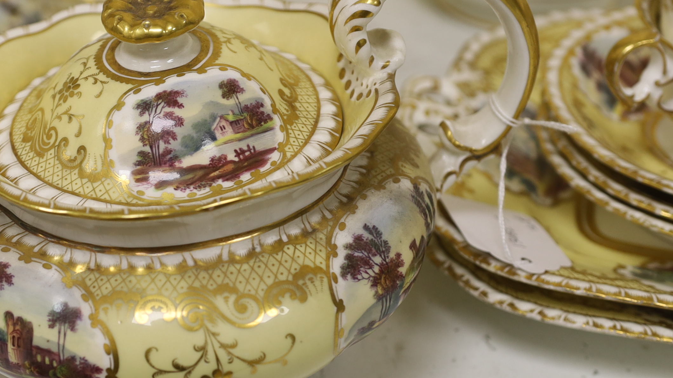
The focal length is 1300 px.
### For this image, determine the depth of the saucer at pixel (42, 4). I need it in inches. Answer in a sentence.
The saucer at pixel (42, 4) sits 23.8 inches from the camera.

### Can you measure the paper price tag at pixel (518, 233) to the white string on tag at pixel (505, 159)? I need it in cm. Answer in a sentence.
The Euclidean distance from the paper price tag at pixel (518, 233) to the white string on tag at pixel (505, 159) measures 3.8 centimetres.

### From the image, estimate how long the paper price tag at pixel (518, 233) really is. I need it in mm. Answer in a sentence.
Taking its longest dimension, the paper price tag at pixel (518, 233) measures about 52 millimetres.

